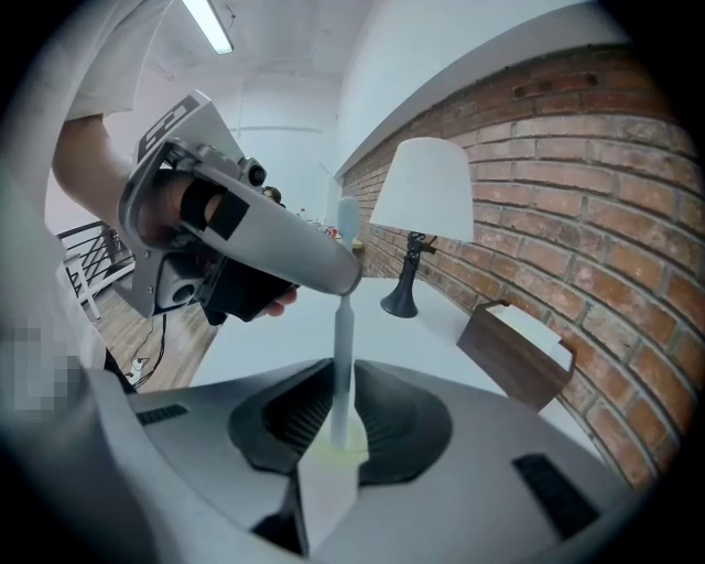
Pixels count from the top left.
What is the true 3D distance from the spot at pixel column 361, row 354 to the spot at pixel column 204, row 321?
a: 1.625 m
b: 2.962 m
c: 0.892 m
d: 5.399 m
a: 1.625 m
Please tell me the depth of the spot at pixel column 204, row 321 as seen from the camera.
a: 1.194 m
b: 0.383 m
c: 0.217 m
d: 0.676 m
a: 1.194 m
depth of the spot at pixel column 312, row 152
a: 1.192 m
b: 1.914 m
b: 1.914 m
I want to know how far the spot at pixel column 378, row 321 is from the camera.
a: 0.180 m
b: 1.415 m
c: 0.711 m
d: 0.357 m
d: 0.357 m
is the spot at pixel column 361, row 354 closer than 0.6 m to the camera
a: No
b: Yes
b: Yes
Report the depth value at the spot at pixel column 456, row 325.
a: 0.244 m
b: 0.167 m
c: 0.356 m
c: 0.356 m
Say the depth of the spot at pixel column 384, row 170.
a: 0.611 m
b: 0.899 m
c: 1.325 m
d: 0.415 m
b: 0.899 m
